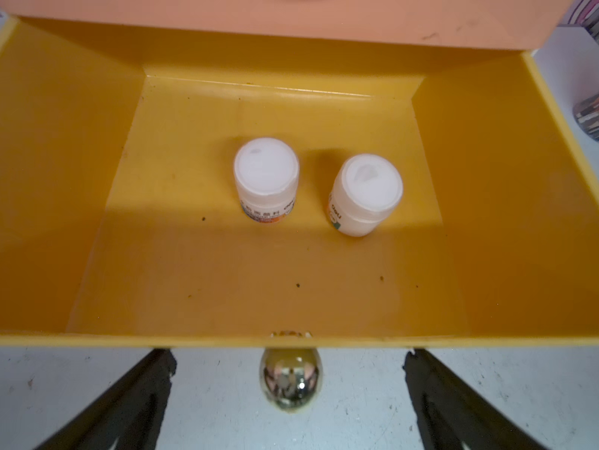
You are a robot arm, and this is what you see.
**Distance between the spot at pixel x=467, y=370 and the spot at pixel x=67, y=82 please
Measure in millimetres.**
342

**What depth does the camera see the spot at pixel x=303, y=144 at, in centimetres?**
17.8

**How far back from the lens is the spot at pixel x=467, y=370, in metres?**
0.234

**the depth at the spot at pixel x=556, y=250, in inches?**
4.5

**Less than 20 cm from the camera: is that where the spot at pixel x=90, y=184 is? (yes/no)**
yes

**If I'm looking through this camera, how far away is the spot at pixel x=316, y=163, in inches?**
6.9

